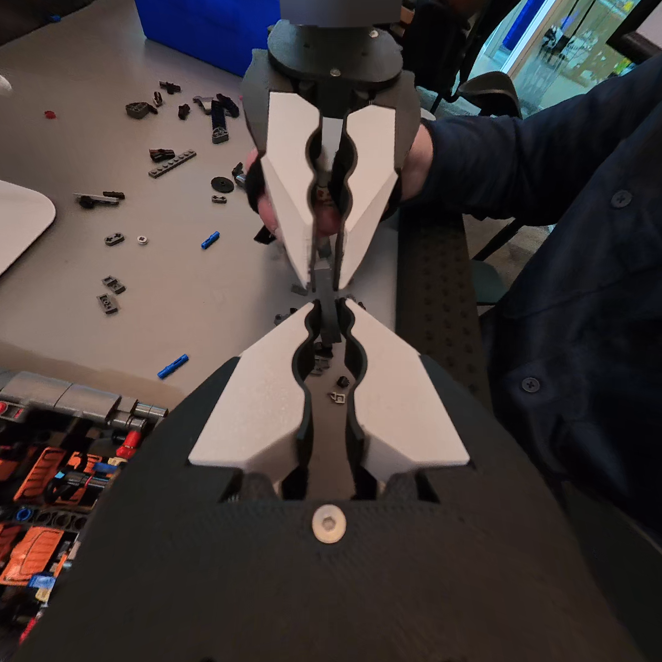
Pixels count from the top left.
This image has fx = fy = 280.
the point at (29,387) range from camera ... 14.2 cm
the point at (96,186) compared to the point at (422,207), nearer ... the point at (96,186)
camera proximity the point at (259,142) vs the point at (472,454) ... the point at (472,454)
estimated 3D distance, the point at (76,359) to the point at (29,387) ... 6.3 cm
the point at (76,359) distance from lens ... 19.8 cm
